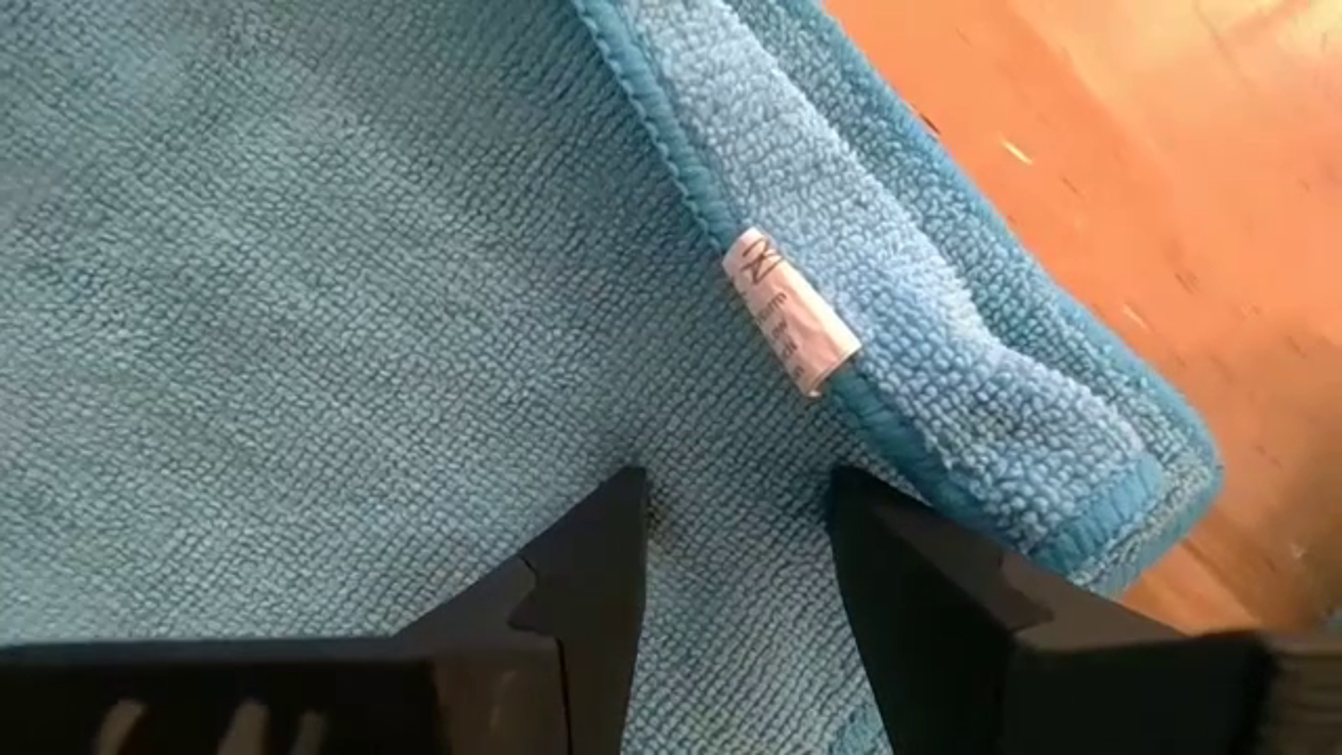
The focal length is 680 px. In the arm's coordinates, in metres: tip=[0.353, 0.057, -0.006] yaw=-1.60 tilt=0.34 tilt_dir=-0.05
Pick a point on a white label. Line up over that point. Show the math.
White label: pixel (791, 311)
Going straight down, the gripper lands at: (751, 494)
Offset right in the picture ≈ 0.003 m
Offset up in the picture ≈ 0.028 m
Picture right, in the arm's axes = (cos(yaw), sin(yaw)) = (cos(-1.60), sin(-1.60)) = (-0.029, -1.000)
Picture up, in the arm's axes = (-sin(yaw), cos(yaw)) = (1.000, -0.029)
Move = offset right × picture right + offset up × picture up = 0.003 × (-0.029, -1.000) + 0.028 × (1.000, -0.029) = (0.028, -0.004) m
New position = tip + move = (0.353, 0.057) + (0.028, -0.004) = (0.381, 0.053) m
Distance to move = √(0.028² + (-0.004)²) = 0.028 m
Already lined up (within 0.02 m)? 0.028 ≥ 0.02, so no
